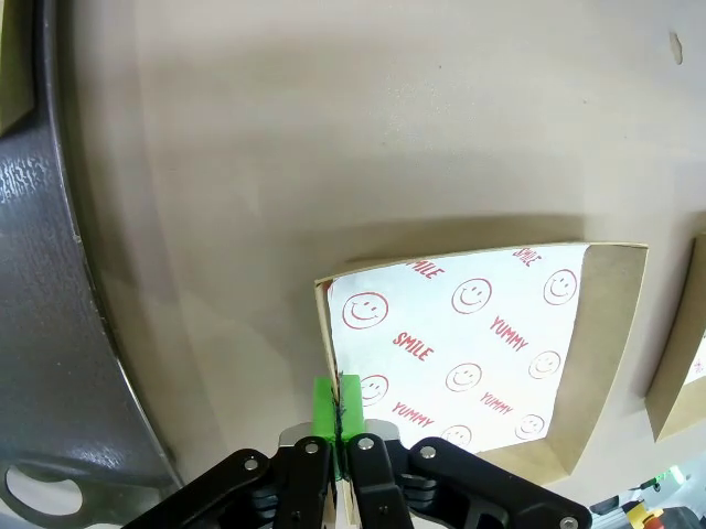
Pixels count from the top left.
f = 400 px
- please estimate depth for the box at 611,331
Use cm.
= 15.6
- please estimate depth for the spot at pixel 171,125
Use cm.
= 13.0
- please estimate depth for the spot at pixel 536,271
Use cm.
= 16.0
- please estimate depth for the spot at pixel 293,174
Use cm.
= 14.2
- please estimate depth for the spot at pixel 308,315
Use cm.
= 16.6
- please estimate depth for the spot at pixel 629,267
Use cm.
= 14.2
